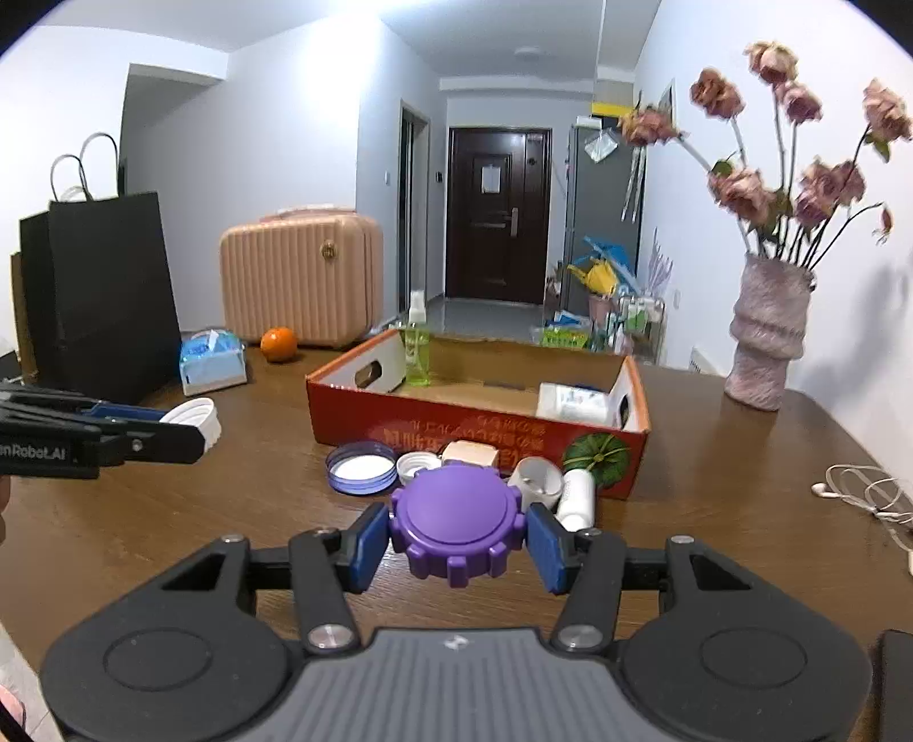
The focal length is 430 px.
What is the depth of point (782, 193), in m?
0.40
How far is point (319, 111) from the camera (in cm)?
231.6
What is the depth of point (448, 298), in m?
4.86
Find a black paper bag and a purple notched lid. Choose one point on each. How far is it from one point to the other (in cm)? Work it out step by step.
Black paper bag: at (108, 291), depth ≈ 42.7 cm
Purple notched lid: at (455, 520), depth ≈ 12.7 cm
Difference across the image ≈ 53.0 cm
Depth difference = 42.7 - 12.7 = 30.0 cm
Distance = sqrt(difference across the image^2 + depth difference^2) = sqrt(53.0^2 + 30.0^2) = 60.9 cm
